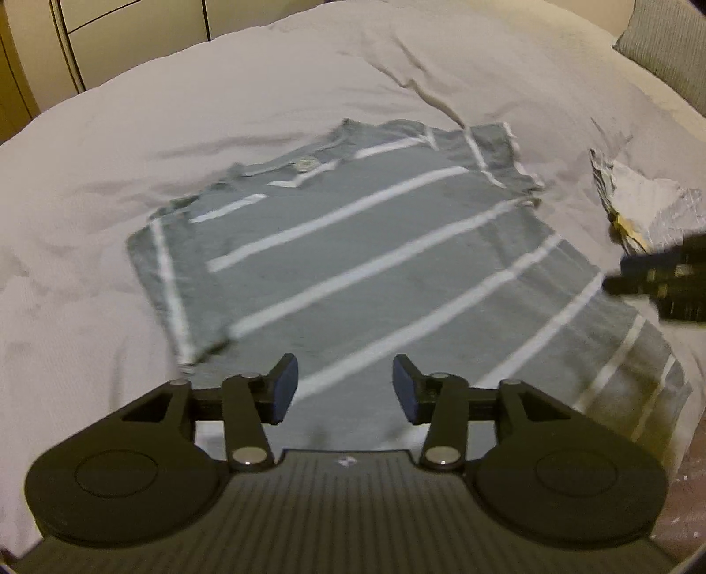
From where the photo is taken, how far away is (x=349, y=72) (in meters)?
0.53

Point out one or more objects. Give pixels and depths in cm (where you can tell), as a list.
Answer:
- grey pillow (666, 49)
- grey T-shirt (362, 247): 32.2 cm

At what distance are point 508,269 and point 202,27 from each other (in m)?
1.69

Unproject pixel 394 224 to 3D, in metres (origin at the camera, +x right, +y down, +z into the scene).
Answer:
(0.043, -0.072, 0.339)

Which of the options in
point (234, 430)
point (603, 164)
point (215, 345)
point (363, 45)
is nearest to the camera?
point (234, 430)

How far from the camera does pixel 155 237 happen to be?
1.042ft

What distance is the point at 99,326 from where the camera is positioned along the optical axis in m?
0.26

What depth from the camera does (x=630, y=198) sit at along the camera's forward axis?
0.35m

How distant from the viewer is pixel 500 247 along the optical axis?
0.33 meters

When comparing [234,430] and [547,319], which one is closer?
[234,430]

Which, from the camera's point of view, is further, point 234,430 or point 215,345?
point 215,345

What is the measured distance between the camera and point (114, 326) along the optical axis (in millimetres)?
259

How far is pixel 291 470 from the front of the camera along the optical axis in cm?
5.8

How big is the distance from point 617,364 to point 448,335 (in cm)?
18.6

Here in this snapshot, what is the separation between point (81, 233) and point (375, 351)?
1.299 feet

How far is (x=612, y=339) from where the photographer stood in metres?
0.26

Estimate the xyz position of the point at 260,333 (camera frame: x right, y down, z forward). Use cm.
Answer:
(-7.8, 3.3, 27.1)

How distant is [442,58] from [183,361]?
671 millimetres
